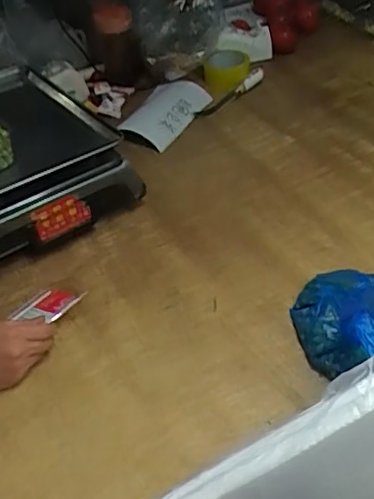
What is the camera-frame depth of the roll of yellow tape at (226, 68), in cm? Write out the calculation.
Edges: (203, 71), (249, 71)
Actual size across the line of sight ≈ 9.2 cm
Apparent size = 249 - 203 = 46 px
Focal length ≈ 580 px
Depth = focal length * actual size / apparent size = 580 * 9.2 / 46 = 116.0 cm
